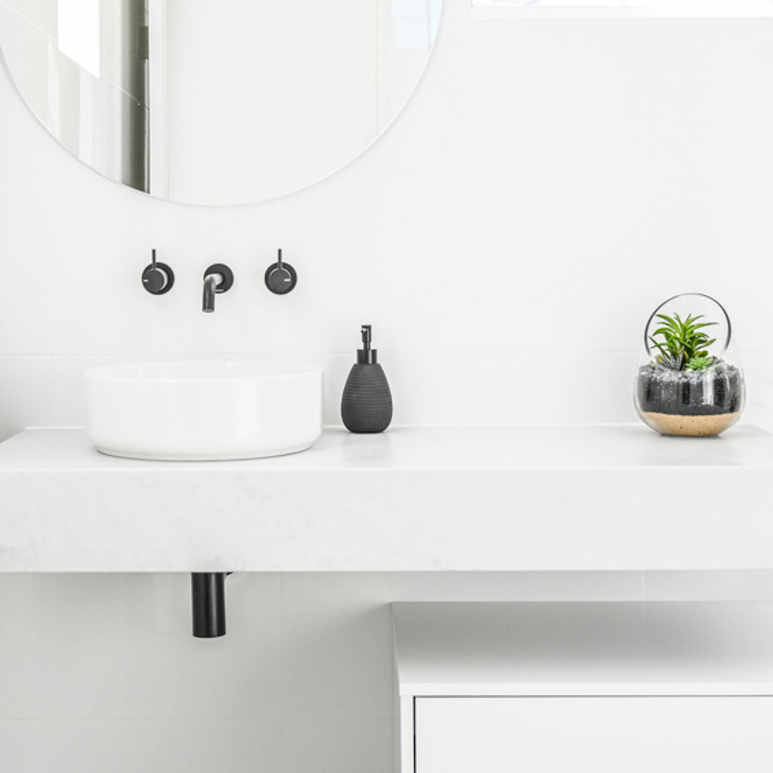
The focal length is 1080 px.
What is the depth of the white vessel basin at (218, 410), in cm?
160.3
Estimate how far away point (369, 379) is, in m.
1.892
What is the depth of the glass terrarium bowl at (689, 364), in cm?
181.7
